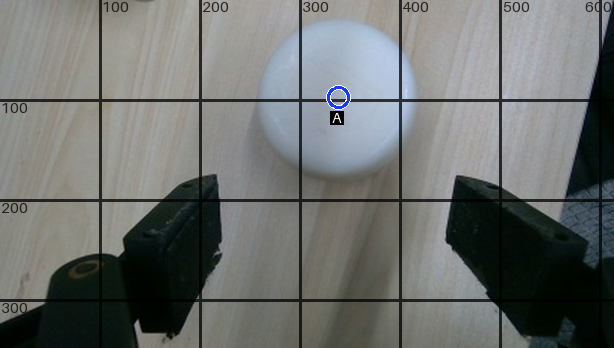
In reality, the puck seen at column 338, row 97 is 6 centimeters wide.
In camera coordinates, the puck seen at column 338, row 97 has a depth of 12 centimeters.
